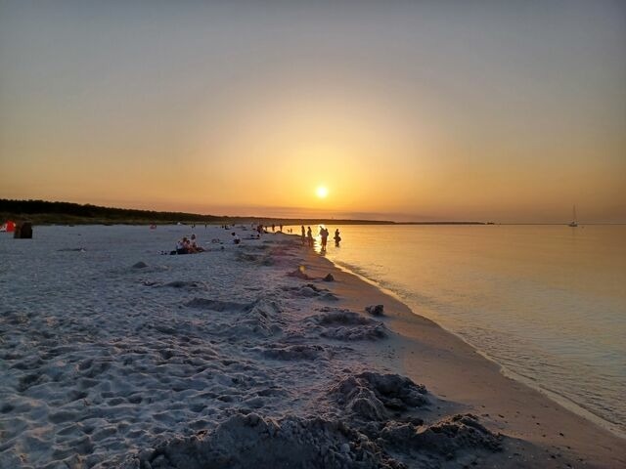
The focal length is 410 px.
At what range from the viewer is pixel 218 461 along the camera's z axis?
3.81m

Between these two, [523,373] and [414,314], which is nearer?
[523,373]

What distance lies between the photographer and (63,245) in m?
30.1

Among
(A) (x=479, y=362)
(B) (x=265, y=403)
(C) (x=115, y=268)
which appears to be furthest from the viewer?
(C) (x=115, y=268)

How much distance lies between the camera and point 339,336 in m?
9.09

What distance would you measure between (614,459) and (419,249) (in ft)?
151

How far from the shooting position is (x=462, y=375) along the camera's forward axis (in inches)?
298

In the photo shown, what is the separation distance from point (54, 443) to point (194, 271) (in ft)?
47.2

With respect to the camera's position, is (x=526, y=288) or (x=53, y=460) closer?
(x=53, y=460)

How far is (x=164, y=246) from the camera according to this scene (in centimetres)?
3316

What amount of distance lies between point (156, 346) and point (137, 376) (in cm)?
148

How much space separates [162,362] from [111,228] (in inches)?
2732

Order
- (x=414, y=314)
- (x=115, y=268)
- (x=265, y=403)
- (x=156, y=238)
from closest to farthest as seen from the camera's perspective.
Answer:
(x=265, y=403), (x=414, y=314), (x=115, y=268), (x=156, y=238)

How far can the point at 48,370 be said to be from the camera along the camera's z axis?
5.95 meters

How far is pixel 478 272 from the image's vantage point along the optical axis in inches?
1084

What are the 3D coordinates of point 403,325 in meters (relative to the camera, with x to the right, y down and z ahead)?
(2.48, 2.51, 11.21)

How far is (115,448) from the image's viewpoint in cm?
408

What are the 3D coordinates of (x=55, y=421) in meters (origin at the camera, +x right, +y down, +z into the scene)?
(-2.89, 2.10, 4.57)

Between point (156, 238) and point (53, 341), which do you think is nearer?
point (53, 341)

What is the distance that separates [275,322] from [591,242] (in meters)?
78.9

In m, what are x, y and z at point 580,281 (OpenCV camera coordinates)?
(15.51, 2.75, 23.67)

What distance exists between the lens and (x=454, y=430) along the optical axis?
469 cm

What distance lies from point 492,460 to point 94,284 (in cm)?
1306
